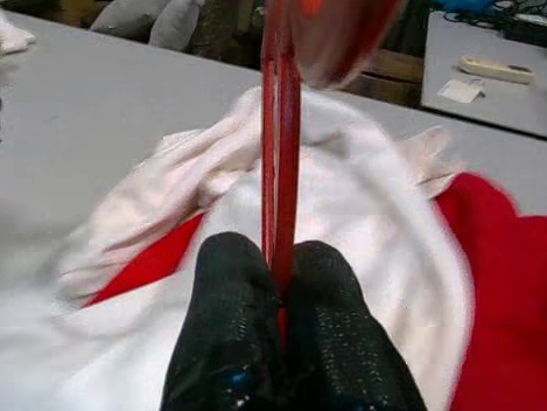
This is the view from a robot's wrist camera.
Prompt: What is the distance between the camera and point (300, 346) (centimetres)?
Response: 6.8 cm.

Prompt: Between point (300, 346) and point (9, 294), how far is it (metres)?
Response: 0.289 m.

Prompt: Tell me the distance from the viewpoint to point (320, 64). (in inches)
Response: 2.6 in.

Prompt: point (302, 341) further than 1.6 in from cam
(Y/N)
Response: Y.

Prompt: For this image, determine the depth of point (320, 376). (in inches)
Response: 2.4 in.

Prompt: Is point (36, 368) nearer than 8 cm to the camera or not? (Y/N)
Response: N.

